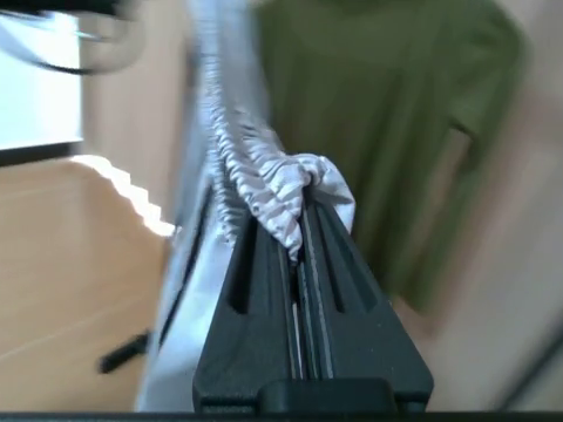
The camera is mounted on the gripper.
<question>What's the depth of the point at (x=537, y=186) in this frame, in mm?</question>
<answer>It's about 596 mm away.</answer>
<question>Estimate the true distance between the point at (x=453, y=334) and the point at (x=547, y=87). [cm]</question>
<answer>Approximately 47.8 cm.</answer>
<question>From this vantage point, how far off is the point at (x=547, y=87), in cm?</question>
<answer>Close to 54.0 cm.</answer>
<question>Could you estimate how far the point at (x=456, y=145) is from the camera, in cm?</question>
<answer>Estimated at 56.1 cm.</answer>
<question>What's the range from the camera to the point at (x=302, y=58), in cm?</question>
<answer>I'd estimate 49.4 cm.</answer>
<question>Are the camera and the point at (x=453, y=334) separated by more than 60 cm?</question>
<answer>yes</answer>
